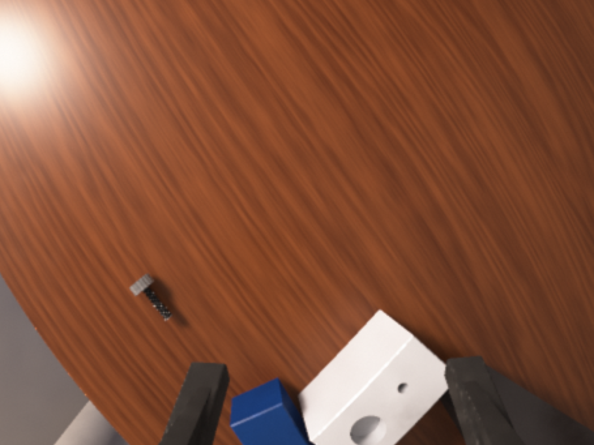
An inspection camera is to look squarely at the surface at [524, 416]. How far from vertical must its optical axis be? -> approximately 90°
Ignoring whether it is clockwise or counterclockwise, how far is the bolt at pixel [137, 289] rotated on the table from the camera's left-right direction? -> approximately 52°
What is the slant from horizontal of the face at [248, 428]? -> approximately 1°
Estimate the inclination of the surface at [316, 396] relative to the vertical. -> approximately 0°
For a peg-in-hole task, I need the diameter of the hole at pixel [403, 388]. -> approximately 6 millimetres
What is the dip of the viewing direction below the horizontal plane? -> approximately 84°
